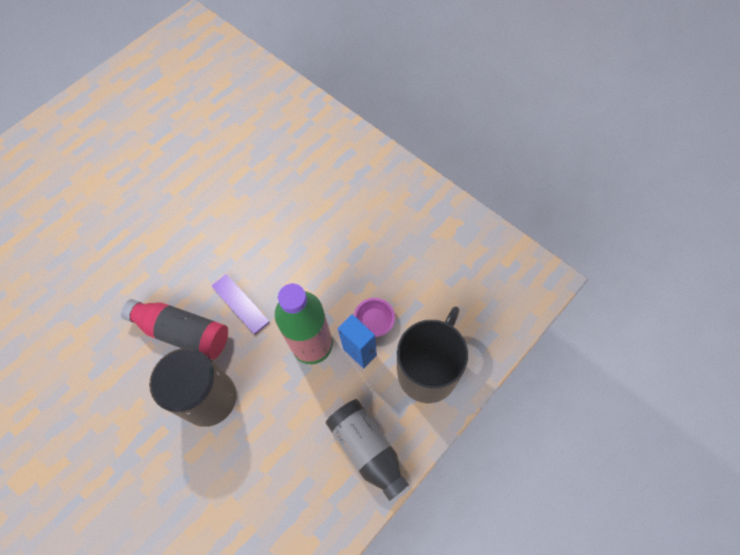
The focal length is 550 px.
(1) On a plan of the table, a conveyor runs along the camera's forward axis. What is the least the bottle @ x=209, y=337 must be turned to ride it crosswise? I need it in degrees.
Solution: 20
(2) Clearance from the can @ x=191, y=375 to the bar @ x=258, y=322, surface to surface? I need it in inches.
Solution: 2.5
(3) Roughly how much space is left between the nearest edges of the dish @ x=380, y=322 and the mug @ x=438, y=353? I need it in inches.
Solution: 1.3
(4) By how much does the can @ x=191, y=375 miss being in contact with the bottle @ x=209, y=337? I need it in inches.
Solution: 0.4
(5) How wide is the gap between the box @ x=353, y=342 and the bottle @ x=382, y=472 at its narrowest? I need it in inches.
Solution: 1.8
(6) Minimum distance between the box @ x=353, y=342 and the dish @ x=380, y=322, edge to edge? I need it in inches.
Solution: 0.2
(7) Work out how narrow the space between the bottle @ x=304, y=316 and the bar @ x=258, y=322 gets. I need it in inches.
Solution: 1.6
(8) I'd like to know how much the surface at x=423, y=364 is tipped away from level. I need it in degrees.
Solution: 0
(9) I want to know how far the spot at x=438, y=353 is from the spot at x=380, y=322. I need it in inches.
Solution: 3.5
